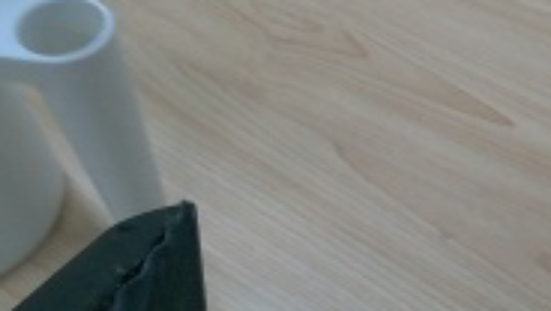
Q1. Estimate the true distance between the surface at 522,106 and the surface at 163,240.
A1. Best guess: 22 cm.

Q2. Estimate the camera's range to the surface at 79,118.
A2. Close to 18 cm.

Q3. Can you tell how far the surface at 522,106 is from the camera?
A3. 27 cm.

